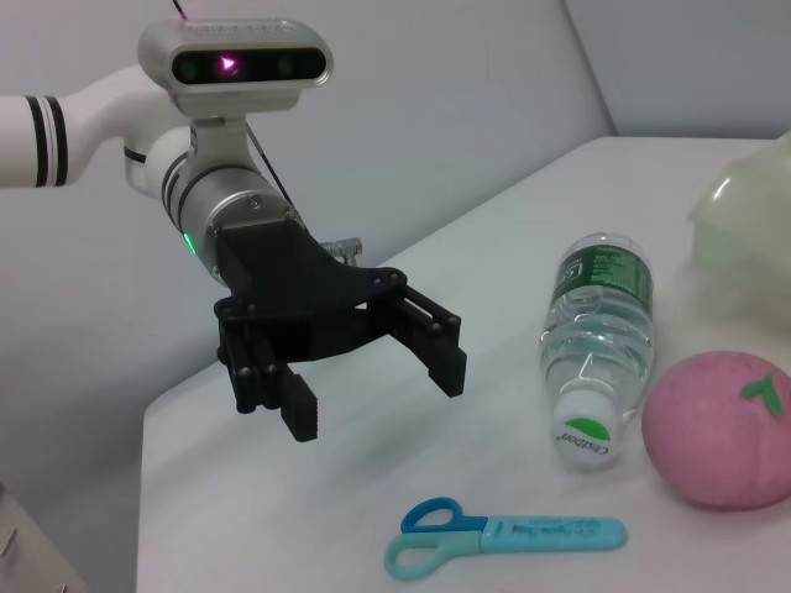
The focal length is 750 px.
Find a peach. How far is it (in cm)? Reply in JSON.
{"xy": [721, 428], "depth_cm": 29.4}
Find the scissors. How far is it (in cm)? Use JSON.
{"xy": [502, 536], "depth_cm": 35.2}
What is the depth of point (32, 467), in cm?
77.2
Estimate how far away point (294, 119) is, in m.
0.801
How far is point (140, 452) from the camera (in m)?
0.811
